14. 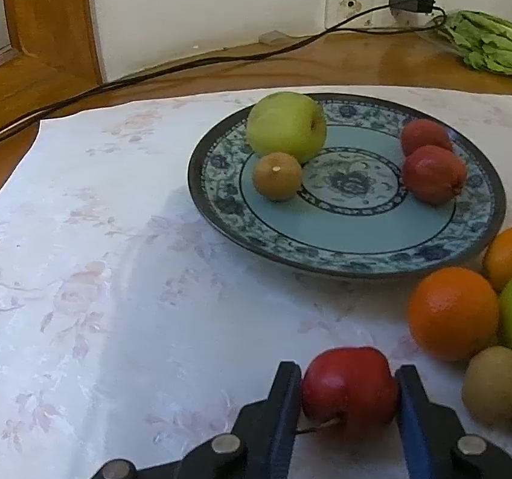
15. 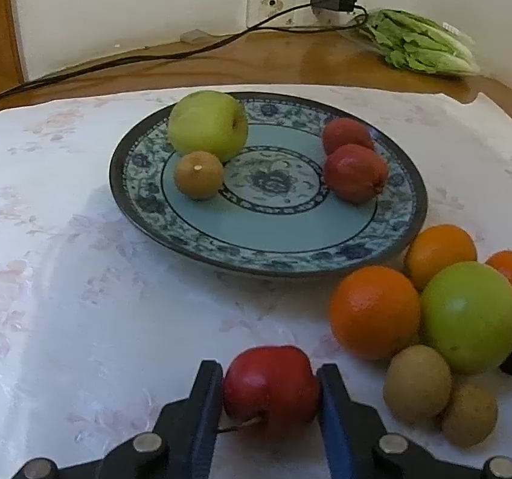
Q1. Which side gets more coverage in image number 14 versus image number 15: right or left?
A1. Left

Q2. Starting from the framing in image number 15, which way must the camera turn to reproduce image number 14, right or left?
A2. Left

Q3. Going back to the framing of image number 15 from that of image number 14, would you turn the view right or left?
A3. Right

